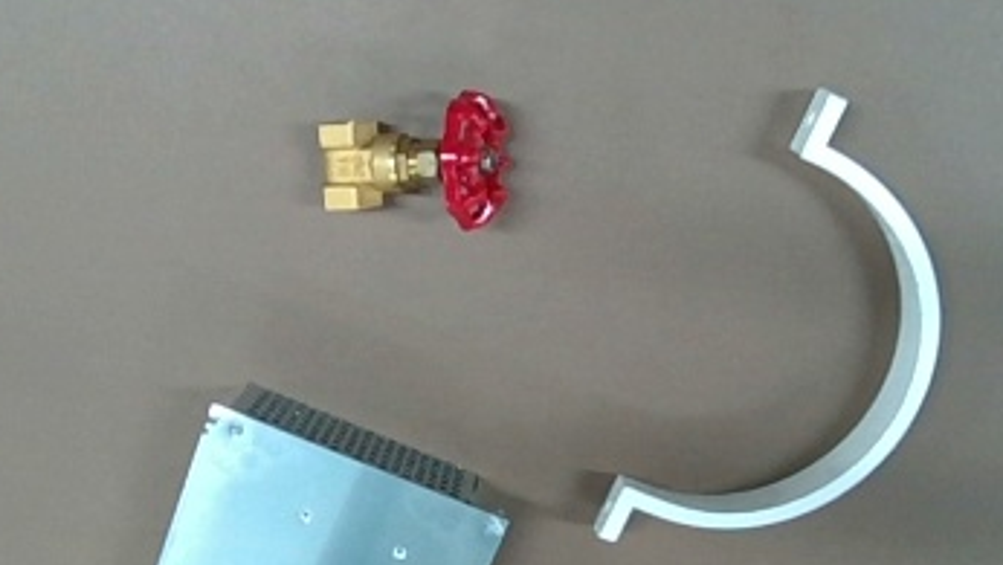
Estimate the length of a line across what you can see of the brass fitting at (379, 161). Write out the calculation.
Real size ≈ 3.2 cm
Edge pixels: (377, 121), (382, 202)
Apparent size = √((382 - 377)² + (202 - 121)²) = 81 px
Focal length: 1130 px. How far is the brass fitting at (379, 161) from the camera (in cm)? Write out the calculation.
Distance = focal length × real size / apparent size = 1130 × 3.2 / 81 = 44.6 cm
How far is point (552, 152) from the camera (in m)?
0.451
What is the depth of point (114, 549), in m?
0.518
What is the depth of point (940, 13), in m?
0.424
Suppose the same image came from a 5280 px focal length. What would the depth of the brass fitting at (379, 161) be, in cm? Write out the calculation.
Distance = focal length × real size / apparent size = 5280 × 3.2 / 81 = 208.6 cm
